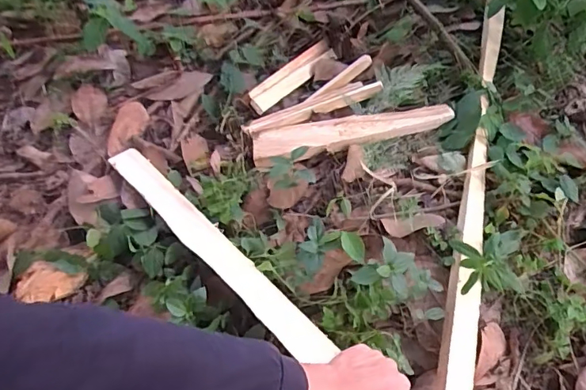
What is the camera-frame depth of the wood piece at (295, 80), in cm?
96.1
